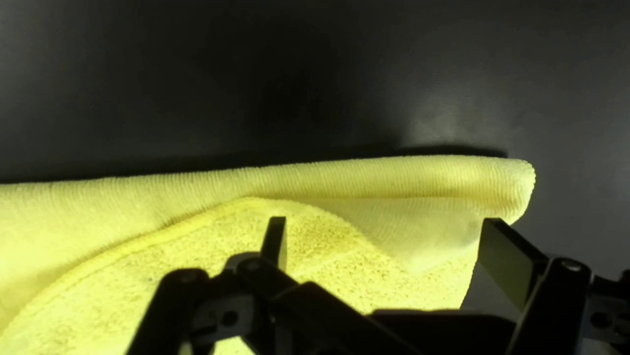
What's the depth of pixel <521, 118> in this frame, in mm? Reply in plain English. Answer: Pixel <521, 118> sits 185 mm from the camera.
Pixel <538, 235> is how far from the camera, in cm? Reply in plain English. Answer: Pixel <538, 235> appears at a camera distance of 21.4 cm.
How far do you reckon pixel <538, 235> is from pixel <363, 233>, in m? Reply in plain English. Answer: The distance from pixel <538, 235> to pixel <363, 233> is 0.115 m.
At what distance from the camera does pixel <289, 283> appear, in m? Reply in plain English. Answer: In camera coordinates, pixel <289, 283> has a depth of 0.106 m.
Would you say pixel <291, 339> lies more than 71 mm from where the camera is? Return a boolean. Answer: true
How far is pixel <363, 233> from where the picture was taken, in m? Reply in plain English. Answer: From the lens, pixel <363, 233> is about 0.176 m away.
